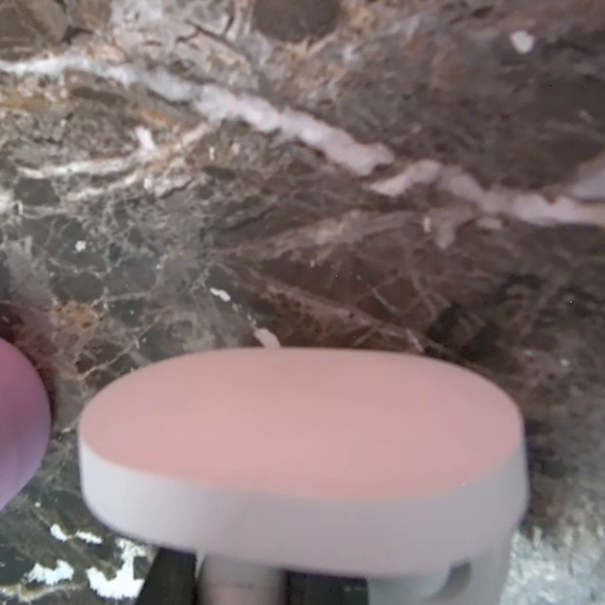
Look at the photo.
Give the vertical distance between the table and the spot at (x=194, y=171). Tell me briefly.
Its height is 0.0 cm.
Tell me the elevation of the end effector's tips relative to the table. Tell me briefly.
The drop is 2.5 cm.
